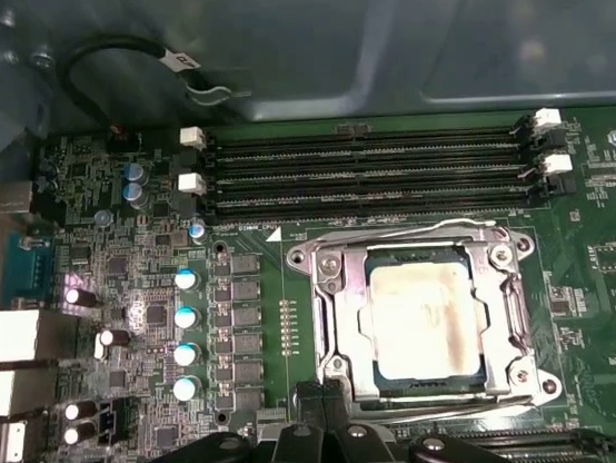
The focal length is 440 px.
the cpu at pixel (424, 318) camera range	0.170 m.
farther item, point (503, 35) vs point (585, 309)	Point (585, 309).
straight-line distance point (557, 317) to point (540, 343)	0.013 m.
point (540, 343) distance to camera	0.176 m.
point (272, 462) camera range	0.093 m.
point (557, 317) distance from lens	0.179 m.
distance between the cpu at pixel (424, 318) and point (503, 35)	0.106 m.
